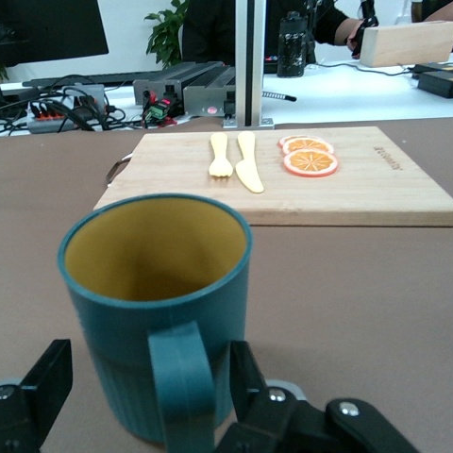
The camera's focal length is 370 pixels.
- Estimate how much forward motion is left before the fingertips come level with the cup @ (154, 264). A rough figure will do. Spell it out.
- five centimetres
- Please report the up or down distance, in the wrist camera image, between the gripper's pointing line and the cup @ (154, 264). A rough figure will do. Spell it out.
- up four centimetres
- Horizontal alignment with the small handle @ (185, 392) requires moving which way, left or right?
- right
